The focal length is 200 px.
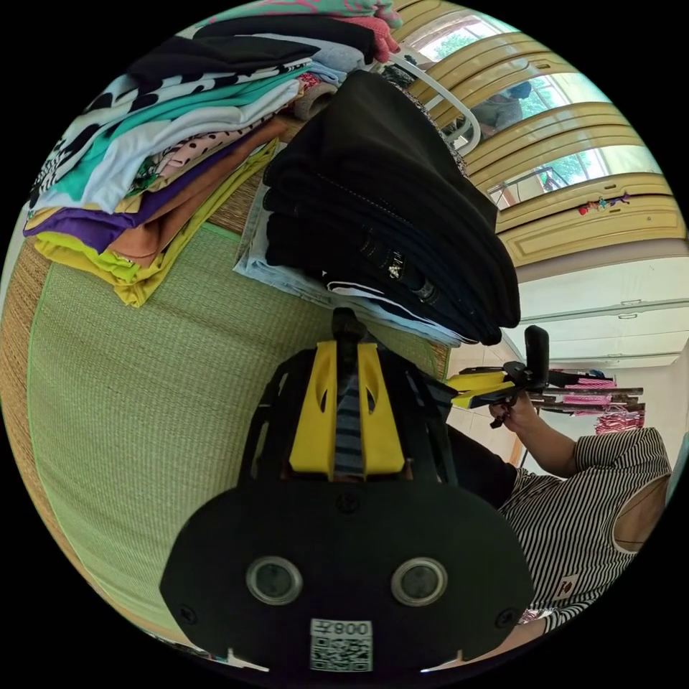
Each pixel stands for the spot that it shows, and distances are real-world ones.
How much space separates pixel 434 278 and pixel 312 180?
7.17 inches

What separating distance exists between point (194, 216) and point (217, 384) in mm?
265

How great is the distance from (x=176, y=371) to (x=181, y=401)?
45 mm

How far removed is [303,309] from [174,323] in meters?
0.20

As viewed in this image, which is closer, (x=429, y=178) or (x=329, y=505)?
(x=329, y=505)

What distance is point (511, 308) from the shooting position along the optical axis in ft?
0.96

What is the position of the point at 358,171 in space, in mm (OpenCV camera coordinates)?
(10, -152, 130)

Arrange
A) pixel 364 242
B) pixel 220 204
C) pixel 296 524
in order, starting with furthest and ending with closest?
pixel 220 204 > pixel 364 242 > pixel 296 524

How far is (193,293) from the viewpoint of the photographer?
0.24m

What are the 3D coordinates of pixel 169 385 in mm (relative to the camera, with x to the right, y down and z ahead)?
(-258, 49, 222)

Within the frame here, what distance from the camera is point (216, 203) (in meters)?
0.24

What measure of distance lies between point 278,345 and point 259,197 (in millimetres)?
267

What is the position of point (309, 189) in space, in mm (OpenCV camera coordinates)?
(-35, -152, 152)

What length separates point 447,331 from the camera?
0.40 meters

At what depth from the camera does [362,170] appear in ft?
0.42

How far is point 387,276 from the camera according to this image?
226 mm

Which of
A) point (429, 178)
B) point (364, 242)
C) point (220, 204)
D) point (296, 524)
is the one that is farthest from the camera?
point (220, 204)

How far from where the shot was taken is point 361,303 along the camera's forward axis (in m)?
0.33

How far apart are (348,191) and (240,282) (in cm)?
21.3

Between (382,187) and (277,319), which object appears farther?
(277,319)

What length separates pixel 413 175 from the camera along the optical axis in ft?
0.44

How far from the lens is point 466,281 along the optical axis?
9.49 inches

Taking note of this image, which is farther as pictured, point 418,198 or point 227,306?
point 227,306
